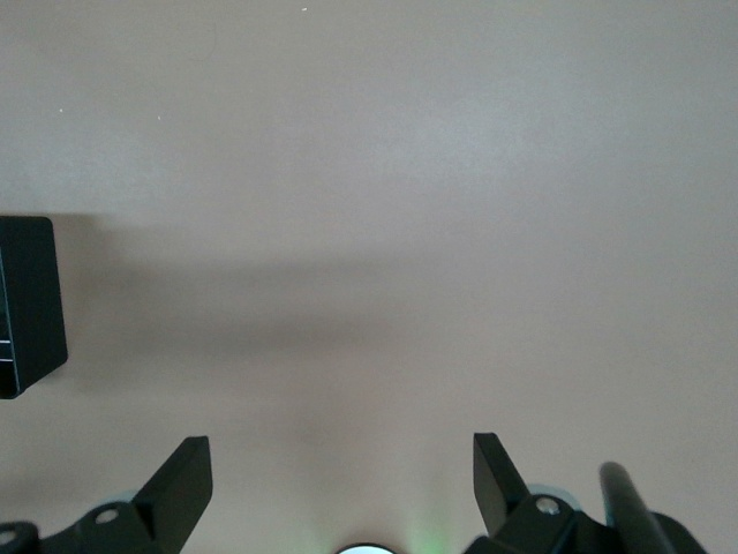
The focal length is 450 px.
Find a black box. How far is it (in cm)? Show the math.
Location: (31, 320)
Opposite edges: (34, 217), (34, 382)
Apparent size = 382 - 217 = 165 px
True size ≈ 22.2 cm
Distance from the camera = focal length * true size / apparent size = 450 * 22.2 / 165 = 60.5 cm
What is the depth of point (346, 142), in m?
0.592
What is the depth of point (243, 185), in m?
0.611
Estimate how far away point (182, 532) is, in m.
0.124
